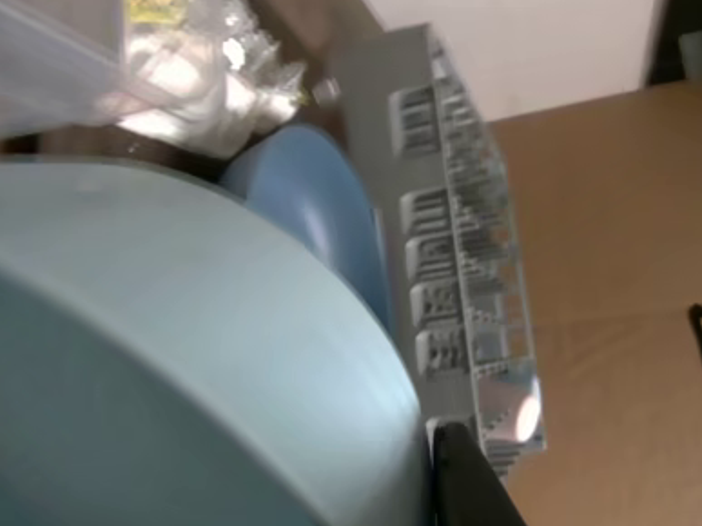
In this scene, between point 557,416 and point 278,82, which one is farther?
point 557,416

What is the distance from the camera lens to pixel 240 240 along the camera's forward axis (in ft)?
0.29

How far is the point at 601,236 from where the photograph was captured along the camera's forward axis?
3.428 ft

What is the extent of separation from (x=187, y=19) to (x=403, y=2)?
46.4 cm

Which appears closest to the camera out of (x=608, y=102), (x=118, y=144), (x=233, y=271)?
(x=233, y=271)

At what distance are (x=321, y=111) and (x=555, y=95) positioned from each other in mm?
679

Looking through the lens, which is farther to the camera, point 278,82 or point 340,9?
point 340,9

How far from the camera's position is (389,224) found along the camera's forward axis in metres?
0.51

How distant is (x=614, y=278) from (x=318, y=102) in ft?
2.45

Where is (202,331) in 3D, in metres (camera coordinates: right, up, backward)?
(-0.017, -0.008, -0.070)

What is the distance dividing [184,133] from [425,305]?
25.2 cm

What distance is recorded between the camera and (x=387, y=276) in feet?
1.50

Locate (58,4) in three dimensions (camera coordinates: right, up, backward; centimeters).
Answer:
(-9.8, 8.8, -20.9)

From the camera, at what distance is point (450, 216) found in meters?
0.49

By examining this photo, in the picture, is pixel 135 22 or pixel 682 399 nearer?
pixel 135 22

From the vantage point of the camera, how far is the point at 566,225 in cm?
107.1

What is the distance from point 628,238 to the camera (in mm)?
1025

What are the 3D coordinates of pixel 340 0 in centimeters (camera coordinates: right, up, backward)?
(-1.0, 27.5, -61.5)

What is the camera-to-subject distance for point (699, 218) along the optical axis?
97.8 centimetres

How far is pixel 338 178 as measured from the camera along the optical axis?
1.356 ft

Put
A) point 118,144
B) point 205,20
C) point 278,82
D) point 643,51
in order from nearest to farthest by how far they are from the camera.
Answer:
1. point 118,144
2. point 205,20
3. point 278,82
4. point 643,51

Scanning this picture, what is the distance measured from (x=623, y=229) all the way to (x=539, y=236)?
15.3 centimetres

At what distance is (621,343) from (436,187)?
0.69 m
